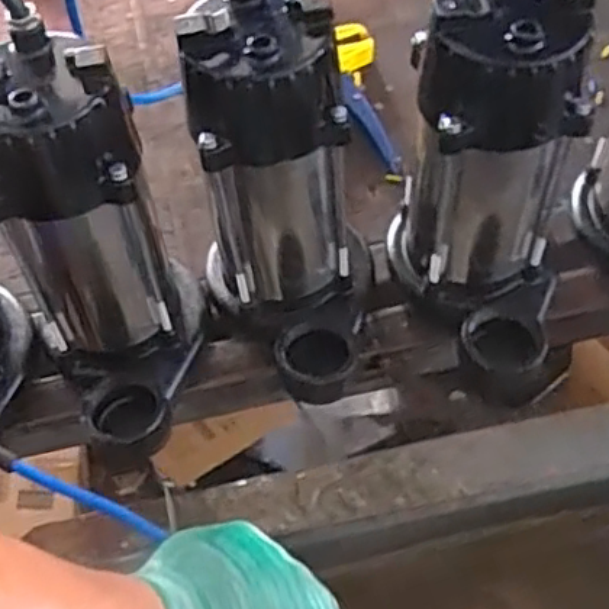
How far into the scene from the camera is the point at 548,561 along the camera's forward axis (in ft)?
2.162

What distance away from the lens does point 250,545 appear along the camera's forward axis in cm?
46.4

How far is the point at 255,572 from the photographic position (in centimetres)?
45.0

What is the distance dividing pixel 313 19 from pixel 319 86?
36 mm

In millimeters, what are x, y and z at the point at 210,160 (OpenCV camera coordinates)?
(-53, -81, 473)

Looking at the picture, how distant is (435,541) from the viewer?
63.9 cm

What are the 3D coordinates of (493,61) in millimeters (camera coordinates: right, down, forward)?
(100, -128, 449)

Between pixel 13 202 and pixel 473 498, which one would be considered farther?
pixel 473 498

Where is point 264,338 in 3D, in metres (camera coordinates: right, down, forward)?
(-0.029, 0.024, 0.601)

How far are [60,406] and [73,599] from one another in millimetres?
226

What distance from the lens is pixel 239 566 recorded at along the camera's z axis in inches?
17.74

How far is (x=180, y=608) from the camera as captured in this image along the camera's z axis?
1.394 ft

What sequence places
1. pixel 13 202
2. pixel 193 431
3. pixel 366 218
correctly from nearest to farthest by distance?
1. pixel 13 202
2. pixel 366 218
3. pixel 193 431

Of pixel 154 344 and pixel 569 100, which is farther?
pixel 154 344

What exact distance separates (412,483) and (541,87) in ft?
0.844

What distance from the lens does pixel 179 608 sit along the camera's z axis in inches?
16.78

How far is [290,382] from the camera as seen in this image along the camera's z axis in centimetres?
55.5

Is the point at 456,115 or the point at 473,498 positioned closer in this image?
the point at 456,115

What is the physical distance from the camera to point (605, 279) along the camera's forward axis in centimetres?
62.7

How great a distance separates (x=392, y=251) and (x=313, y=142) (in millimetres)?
176

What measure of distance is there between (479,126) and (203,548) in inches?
10.93

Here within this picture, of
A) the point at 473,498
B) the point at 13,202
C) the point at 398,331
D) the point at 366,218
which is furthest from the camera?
the point at 366,218

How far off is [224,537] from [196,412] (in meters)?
0.172
